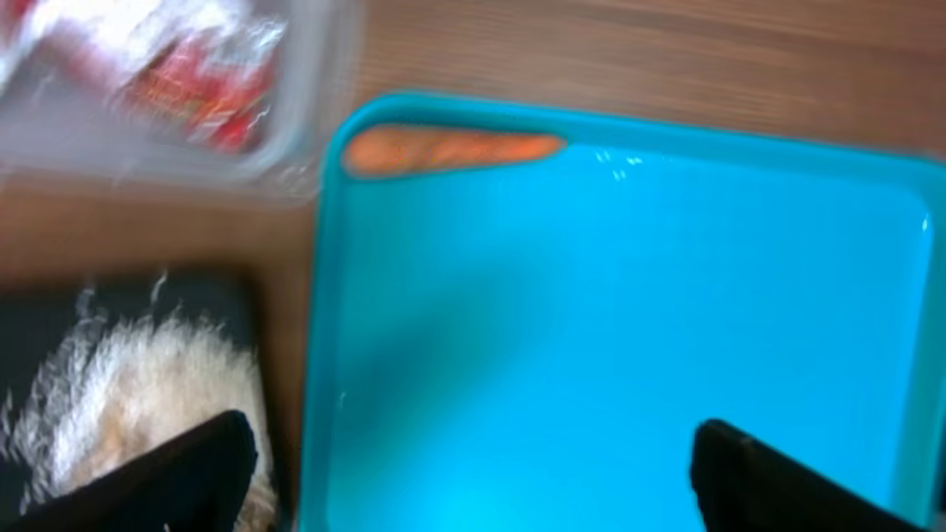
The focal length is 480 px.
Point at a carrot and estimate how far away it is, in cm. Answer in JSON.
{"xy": [395, 149], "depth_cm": 25.5}
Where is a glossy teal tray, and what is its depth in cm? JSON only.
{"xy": [665, 280], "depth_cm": 30.6}
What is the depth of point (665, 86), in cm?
29.7
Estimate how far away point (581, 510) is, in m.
0.31
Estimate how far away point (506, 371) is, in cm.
30.0
